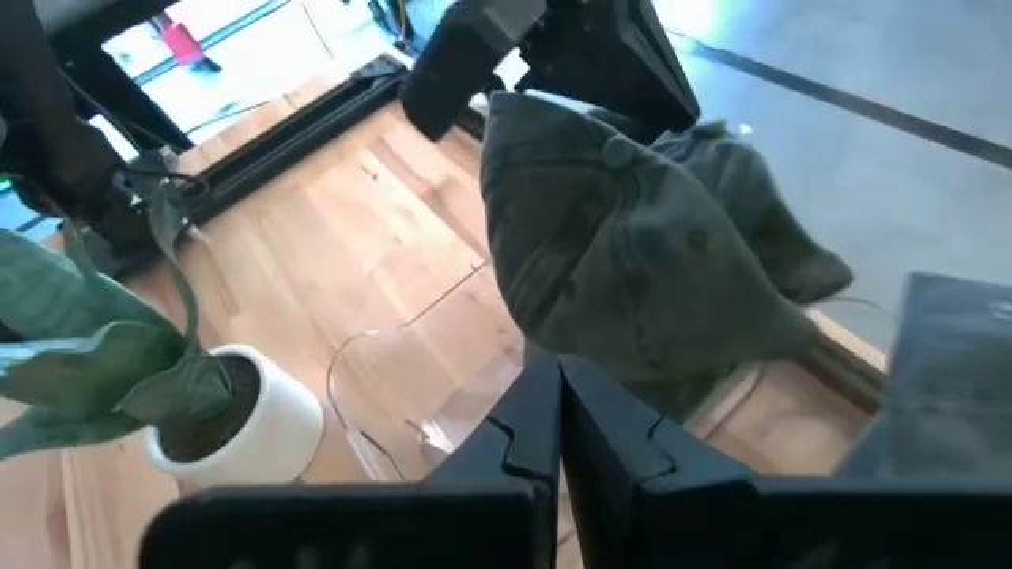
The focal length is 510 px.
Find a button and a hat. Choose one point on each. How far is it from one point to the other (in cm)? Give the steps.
Button: at (620, 150), depth ≈ 22.0 cm
Hat: at (638, 291), depth ≈ 22.4 cm
Offset in the image plane ≈ 6.1 cm
Depth offset = 22.4 - 22.0 = 0.4 cm
Total distance = sqrt(offset in the image plane^2 + depth offset^2) = sqrt(6.1^2 + 0.4^2) = 6.1 cm
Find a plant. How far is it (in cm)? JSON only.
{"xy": [111, 373], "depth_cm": 26.6}
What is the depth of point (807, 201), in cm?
140.4
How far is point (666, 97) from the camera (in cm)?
22.0
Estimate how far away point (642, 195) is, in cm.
22.1
